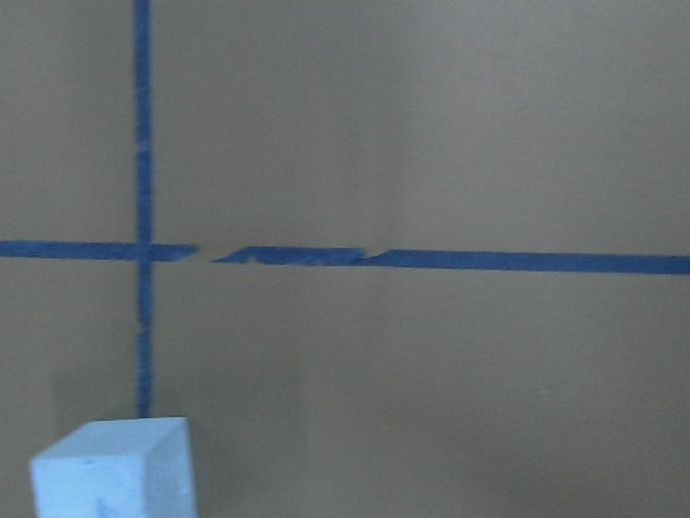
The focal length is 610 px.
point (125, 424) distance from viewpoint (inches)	12.8
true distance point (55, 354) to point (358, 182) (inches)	7.9
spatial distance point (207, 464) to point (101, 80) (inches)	8.9
